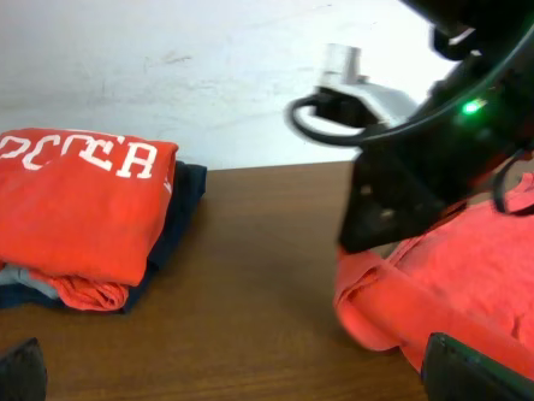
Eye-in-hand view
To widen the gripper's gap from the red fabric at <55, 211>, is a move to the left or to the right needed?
right

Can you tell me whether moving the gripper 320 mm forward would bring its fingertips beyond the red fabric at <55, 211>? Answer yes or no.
Yes

